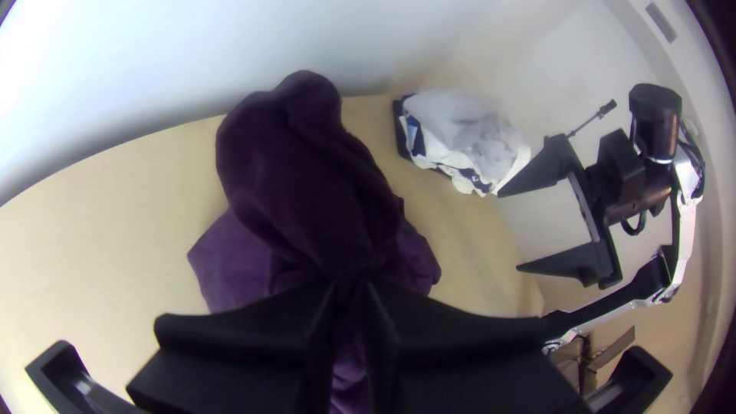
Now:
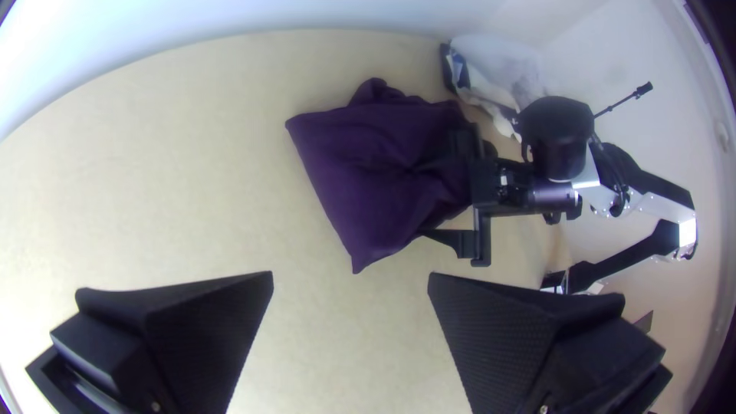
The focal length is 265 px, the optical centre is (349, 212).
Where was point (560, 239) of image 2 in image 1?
[529, 283]
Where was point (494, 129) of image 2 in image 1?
[452, 189]
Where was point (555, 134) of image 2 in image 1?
moved
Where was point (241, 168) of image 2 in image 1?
[187, 297]
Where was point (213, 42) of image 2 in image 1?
[147, 138]
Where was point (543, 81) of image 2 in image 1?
[504, 135]
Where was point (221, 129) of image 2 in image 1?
[161, 254]
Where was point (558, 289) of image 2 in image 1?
hidden
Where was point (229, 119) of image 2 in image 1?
[168, 241]
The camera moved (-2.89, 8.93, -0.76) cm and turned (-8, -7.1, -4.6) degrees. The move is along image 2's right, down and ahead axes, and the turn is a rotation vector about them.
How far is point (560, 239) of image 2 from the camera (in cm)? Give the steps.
In image 1: (529, 283)
Lens distortion: too large to triangulate
Depth: about 57.9 cm
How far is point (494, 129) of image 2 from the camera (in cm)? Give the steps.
In image 1: (452, 189)
Lens distortion: too large to triangulate
Depth: about 53.8 cm
